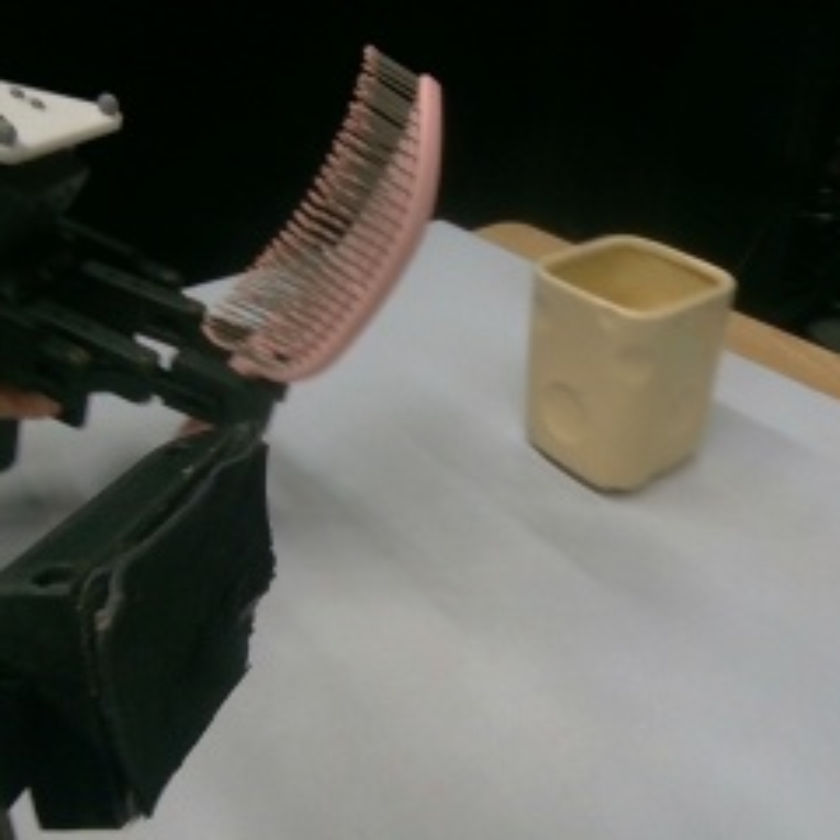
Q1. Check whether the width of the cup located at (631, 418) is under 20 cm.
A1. yes

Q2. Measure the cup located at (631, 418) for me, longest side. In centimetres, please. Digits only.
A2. 13.5

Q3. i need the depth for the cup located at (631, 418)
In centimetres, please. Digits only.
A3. 36.9

